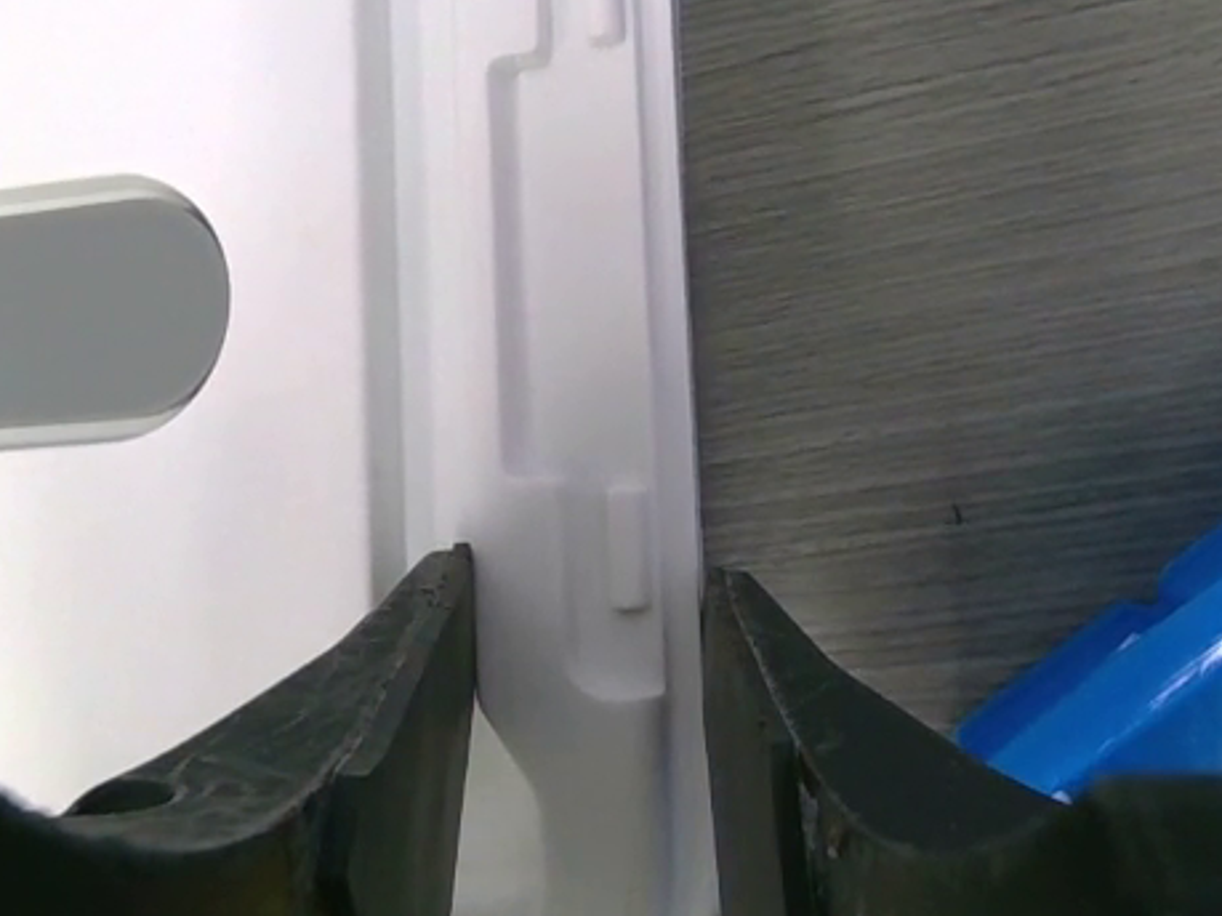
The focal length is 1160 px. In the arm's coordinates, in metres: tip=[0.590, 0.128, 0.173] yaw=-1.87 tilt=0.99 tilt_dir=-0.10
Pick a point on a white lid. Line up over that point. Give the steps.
White lid: pixel (302, 17)
Where the gripper would land: (587, 589)
Error right in the image ≈ -0.040 m
Error up in the image ≈ 0.079 m
Image right, in the arm's axes = (cos(yaw), sin(yaw)) = (cos(-1.87), sin(-1.87)) = (-0.295, -0.956)
Image up, in the arm's axes = (-sin(yaw), cos(yaw)) = (0.956, -0.295)
Move = error right · image right + error up · image up = -0.040 · (-0.295, -0.956) + 0.079 · (0.956, -0.295) = (0.087, 0.015) m
Target = tip + move = (0.590, 0.128) + (0.087, 0.015) = (0.677, 0.143) m
Length of the move = √(0.087² + 0.015²) = 0.088 m
Lined up already (within 0.02 m)? 0.088 ≥ 0.02, so no
